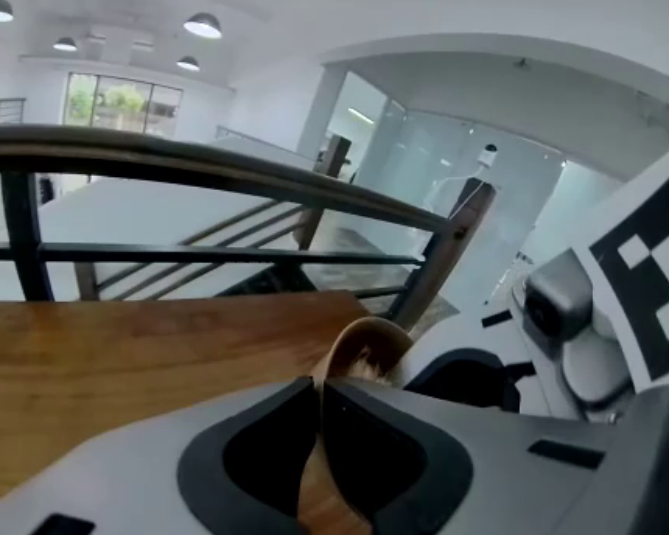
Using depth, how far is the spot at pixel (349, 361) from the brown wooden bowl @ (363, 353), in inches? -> Roughly 0.4 in in a straight line.
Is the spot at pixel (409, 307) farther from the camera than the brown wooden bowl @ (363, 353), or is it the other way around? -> the spot at pixel (409, 307)
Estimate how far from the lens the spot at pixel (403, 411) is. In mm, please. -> The camera is 69 mm from the spot at pixel (403, 411).
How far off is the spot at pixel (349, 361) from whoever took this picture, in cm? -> It's roughly 14.3 cm from the lens.
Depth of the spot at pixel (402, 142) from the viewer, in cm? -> Approximately 354.4 cm.
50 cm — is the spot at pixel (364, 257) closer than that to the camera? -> No.
